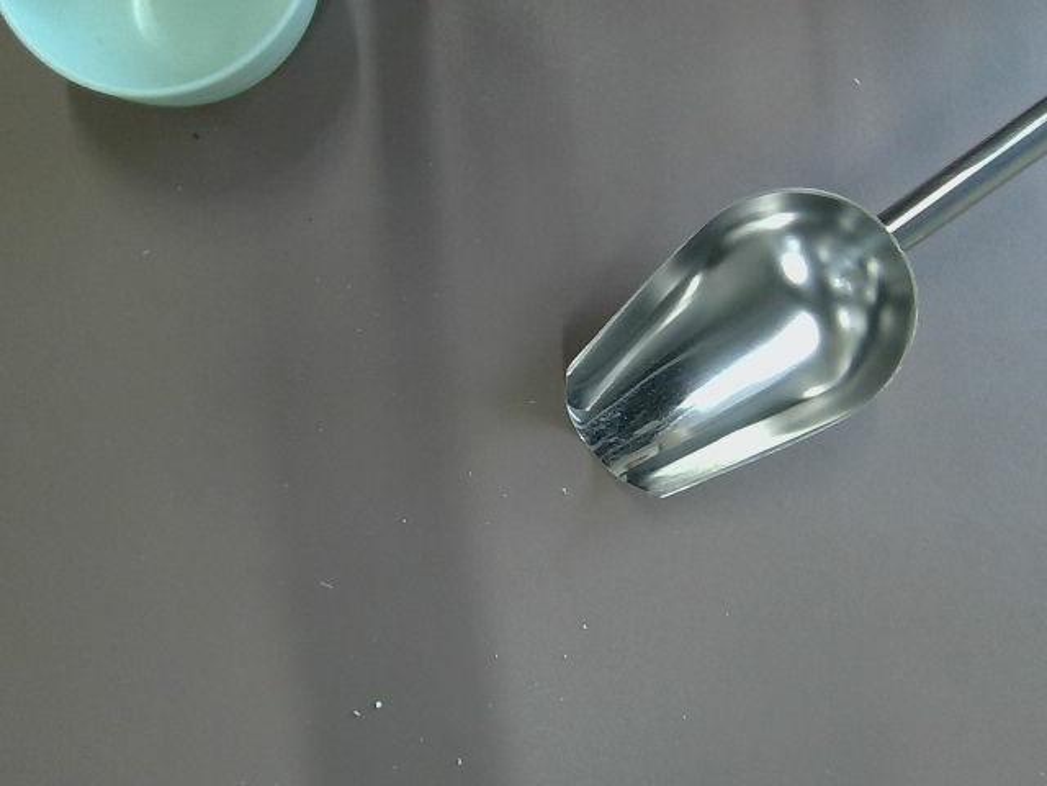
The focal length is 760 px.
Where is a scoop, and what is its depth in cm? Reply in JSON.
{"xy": [776, 323], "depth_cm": 31.5}
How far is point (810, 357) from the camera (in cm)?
31.4
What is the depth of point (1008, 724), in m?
0.339
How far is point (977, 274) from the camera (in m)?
0.335
